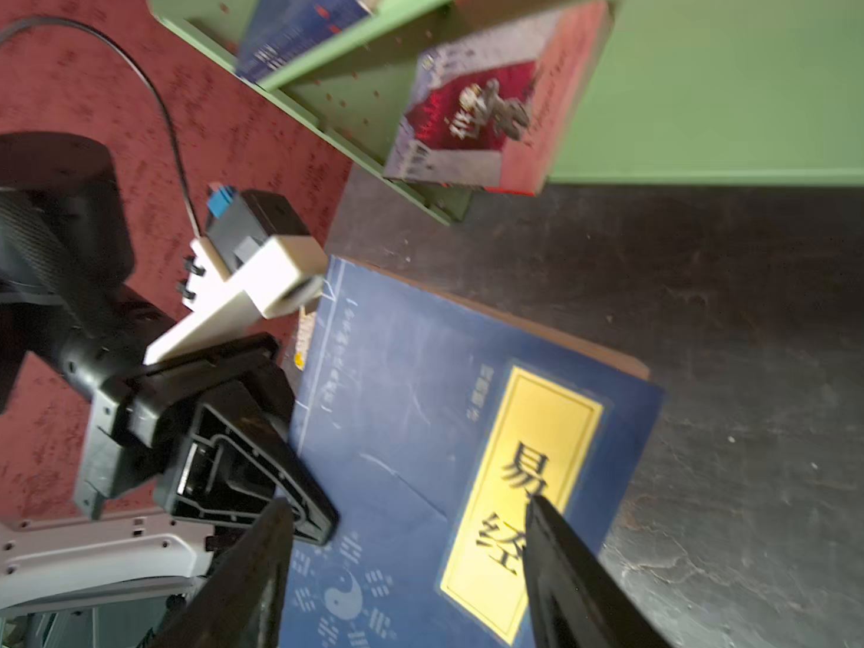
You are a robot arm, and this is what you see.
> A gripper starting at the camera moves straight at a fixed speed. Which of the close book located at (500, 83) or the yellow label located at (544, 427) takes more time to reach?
the close book
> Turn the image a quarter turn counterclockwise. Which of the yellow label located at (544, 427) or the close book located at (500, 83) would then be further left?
the close book
